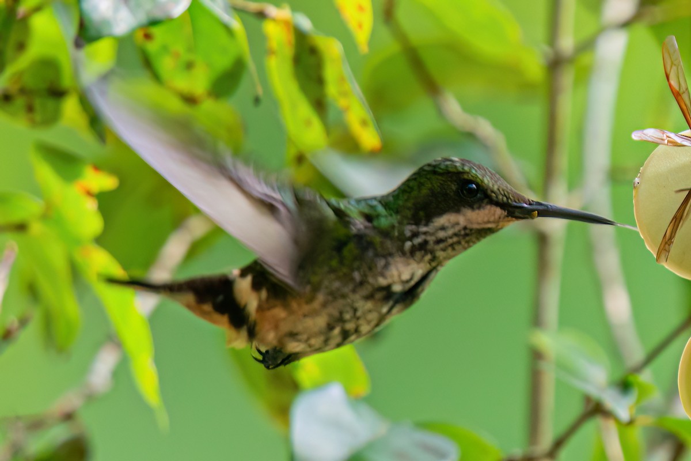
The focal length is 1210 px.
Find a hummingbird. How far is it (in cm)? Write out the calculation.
Position in the image: (319, 237)
Endpoints: (99, 113), (622, 225)
Size in pixels = sqrt((622 - 99)^2 + (225 - 113)^2) = 535 px
Actual size: about 10.3 cm
Distance = focal length * actual size / size in pixels = 1210 * 10.3 / 535 = 23.3 cm
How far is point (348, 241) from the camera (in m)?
0.235
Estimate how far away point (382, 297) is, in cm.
23.3
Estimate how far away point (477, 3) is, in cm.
30.3
